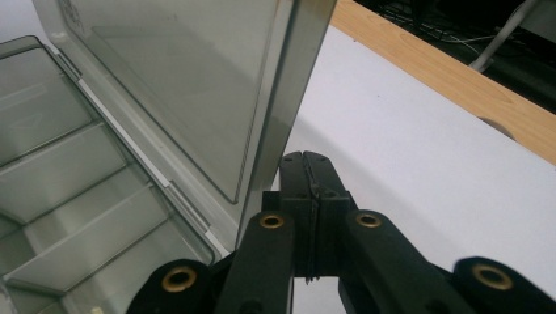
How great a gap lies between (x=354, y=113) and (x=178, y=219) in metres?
0.155

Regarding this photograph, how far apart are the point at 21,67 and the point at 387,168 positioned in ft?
0.845

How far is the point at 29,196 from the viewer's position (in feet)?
0.480

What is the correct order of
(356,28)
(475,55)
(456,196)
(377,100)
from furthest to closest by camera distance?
(475,55)
(356,28)
(377,100)
(456,196)

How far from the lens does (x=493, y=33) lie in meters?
1.541

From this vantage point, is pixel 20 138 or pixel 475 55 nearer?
pixel 20 138

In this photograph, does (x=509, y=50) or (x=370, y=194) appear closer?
(x=370, y=194)

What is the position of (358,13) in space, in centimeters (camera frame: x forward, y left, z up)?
(35.4, -10.1, 17.9)

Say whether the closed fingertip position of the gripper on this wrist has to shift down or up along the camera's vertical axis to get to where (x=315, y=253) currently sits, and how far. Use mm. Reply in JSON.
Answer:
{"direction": "down", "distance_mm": 20}

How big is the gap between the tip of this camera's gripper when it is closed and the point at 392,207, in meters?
0.104

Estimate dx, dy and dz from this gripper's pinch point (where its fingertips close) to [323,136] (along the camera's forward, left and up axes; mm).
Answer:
(103, -26, 22)

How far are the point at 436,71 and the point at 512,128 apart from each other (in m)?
0.091

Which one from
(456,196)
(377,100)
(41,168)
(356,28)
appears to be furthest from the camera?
(356,28)

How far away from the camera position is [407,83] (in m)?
0.261

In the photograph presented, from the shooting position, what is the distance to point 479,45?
5.155 ft

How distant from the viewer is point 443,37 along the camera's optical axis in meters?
1.585

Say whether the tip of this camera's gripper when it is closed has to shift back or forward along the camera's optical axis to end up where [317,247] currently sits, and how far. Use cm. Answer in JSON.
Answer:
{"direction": "back", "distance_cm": 3.4}

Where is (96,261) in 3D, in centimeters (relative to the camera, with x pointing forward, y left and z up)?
(14.2, 9.1, -5.3)

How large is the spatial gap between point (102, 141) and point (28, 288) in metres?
0.075

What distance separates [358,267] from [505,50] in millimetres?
2067

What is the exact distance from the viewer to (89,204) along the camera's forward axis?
0.548 ft

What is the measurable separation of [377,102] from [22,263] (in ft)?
0.843

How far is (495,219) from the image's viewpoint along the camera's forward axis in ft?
0.622

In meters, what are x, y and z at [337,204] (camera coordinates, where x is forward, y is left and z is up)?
(0.078, -0.016, -0.013)

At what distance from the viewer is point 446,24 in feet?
5.435

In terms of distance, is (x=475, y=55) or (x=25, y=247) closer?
(x=25, y=247)

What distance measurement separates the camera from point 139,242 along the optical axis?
0.158 metres
